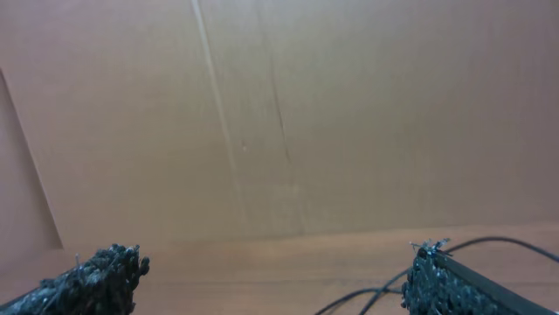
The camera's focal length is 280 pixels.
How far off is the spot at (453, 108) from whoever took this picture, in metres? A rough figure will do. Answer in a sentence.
The distance between the lens and the spot at (453, 108) is 0.51 metres.

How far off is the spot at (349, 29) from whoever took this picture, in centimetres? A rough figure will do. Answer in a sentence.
The spot at (349, 29) is at a depth of 53 centimetres.

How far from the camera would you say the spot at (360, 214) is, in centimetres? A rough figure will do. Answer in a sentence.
In this image, the depth of the spot at (360, 214) is roughly 61 centimetres.

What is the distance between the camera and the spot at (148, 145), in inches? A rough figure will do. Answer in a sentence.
Looking through the camera, the spot at (148, 145) is about 29 inches away.

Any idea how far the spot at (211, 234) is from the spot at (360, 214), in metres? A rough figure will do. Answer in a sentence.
The spot at (211, 234) and the spot at (360, 214) are 0.38 metres apart.

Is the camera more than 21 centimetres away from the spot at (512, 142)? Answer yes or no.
yes

